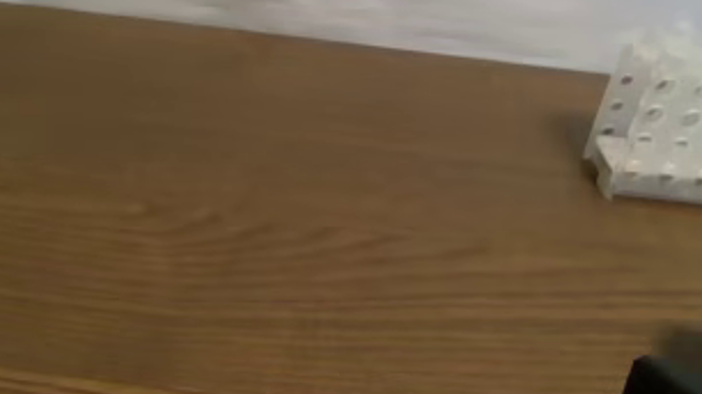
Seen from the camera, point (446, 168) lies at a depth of 0.488m.
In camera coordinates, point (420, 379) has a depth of 0.341m.
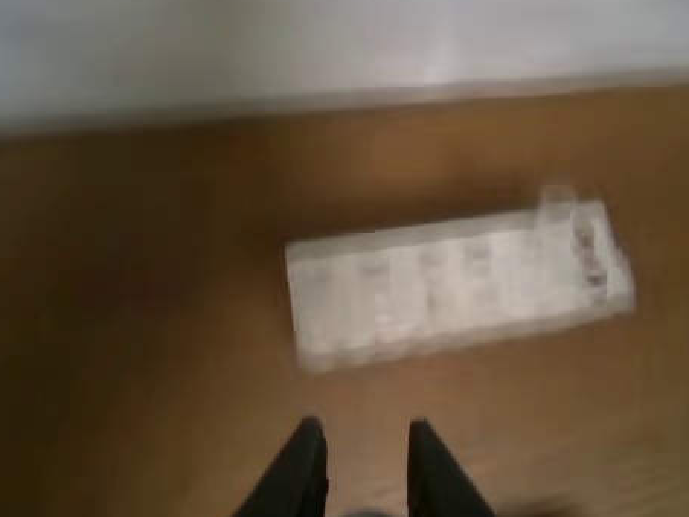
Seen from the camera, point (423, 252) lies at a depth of 0.264m.
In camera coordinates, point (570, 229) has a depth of 0.272m.
